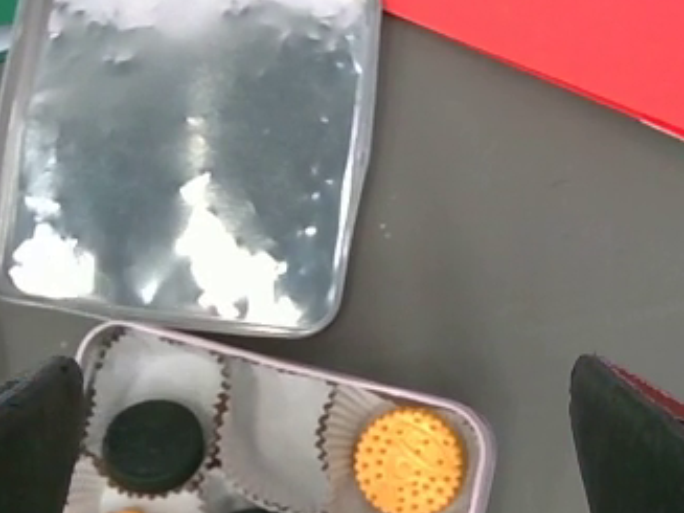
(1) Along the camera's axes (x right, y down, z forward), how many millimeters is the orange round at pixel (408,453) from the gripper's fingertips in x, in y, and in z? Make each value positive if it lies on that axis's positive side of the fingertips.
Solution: (31, 62, 203)
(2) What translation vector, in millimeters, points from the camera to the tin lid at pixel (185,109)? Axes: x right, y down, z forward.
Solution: (-80, -76, 408)
